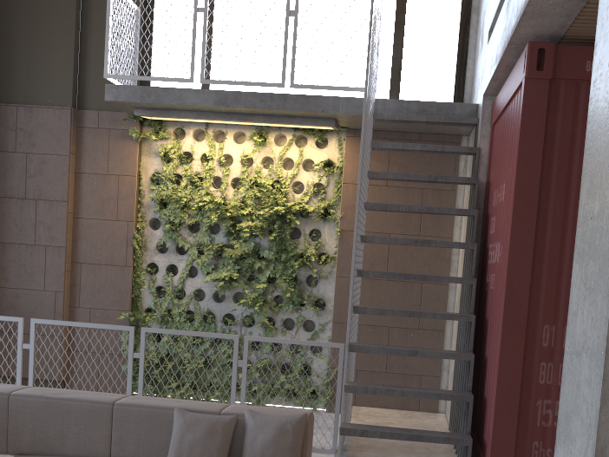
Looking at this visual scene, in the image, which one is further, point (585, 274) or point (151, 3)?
point (151, 3)

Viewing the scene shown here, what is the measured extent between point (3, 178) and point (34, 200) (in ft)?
1.39

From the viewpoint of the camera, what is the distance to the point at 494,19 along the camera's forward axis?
6.68 meters

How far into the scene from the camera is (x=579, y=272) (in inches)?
100

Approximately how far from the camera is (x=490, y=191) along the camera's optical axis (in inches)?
264

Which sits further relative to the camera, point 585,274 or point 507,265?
point 507,265

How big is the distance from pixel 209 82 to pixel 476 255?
10.1ft

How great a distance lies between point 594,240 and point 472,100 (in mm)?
6039

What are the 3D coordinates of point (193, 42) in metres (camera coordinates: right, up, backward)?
(-1.08, 1.78, -7.72)

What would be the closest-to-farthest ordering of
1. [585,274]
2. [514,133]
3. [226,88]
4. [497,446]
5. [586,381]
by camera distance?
[586,381] → [585,274] → [497,446] → [514,133] → [226,88]

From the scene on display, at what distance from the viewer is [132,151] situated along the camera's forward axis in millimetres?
8661

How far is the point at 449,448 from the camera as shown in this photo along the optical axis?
6.49 metres

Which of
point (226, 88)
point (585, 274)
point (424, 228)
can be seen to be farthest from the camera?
point (226, 88)

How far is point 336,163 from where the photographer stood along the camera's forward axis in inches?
334

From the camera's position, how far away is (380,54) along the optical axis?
28.0 feet

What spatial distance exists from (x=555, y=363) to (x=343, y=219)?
3.64 metres

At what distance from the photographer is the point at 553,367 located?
5.02m

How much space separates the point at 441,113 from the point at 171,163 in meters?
3.10

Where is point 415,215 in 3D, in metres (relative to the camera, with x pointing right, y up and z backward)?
(1.19, 0.13, -8.19)

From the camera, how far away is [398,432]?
550 cm

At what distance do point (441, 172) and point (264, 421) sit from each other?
4707 millimetres

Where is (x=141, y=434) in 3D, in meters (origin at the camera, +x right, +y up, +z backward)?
(-0.93, -1.17, -4.25)

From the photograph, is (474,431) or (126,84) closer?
(474,431)
